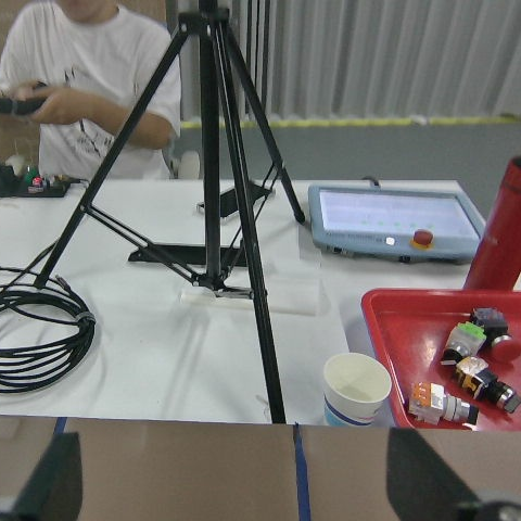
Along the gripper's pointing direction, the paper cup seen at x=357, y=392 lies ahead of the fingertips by 14.5 inches.
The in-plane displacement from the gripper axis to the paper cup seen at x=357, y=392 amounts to 6.3 inches to the right and 4.9 inches down.
